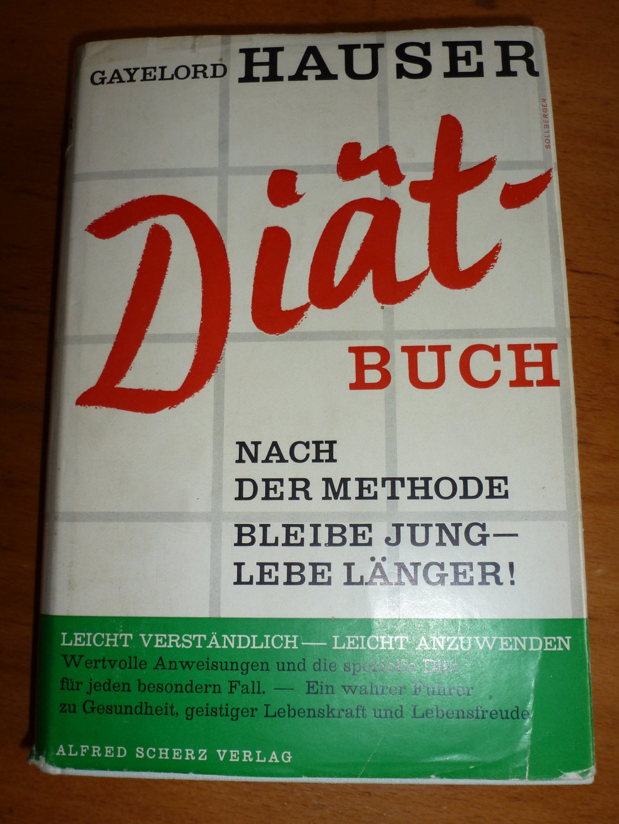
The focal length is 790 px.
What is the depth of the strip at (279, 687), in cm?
20.2
